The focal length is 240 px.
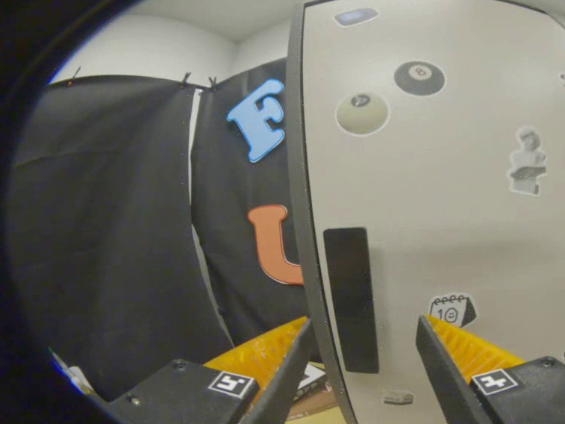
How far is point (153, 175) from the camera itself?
1.051m

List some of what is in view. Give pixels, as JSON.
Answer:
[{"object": "pale shoe cabinet door", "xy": [470, 208]}]

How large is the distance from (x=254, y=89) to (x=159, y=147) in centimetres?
56.7

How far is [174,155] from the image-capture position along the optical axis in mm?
1159

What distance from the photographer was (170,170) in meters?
1.135

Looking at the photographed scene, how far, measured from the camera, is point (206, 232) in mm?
1205

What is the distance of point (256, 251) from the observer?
1.052 metres

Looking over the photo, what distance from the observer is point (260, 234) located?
40.83 inches

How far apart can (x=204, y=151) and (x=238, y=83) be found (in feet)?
1.522

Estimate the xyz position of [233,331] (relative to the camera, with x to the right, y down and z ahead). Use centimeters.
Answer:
(-30.9, 70.8, 116.7)

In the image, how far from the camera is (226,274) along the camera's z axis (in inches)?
45.28

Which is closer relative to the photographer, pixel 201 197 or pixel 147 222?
pixel 147 222

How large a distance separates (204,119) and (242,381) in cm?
143.4

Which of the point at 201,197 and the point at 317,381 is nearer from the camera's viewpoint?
the point at 317,381

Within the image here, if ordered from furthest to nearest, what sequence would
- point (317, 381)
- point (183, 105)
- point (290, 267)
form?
point (183, 105) > point (290, 267) > point (317, 381)

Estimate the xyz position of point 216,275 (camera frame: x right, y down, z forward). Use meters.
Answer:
(-0.358, 0.356, 1.193)

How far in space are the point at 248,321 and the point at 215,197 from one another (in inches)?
27.67

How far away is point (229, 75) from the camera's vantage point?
1308 millimetres
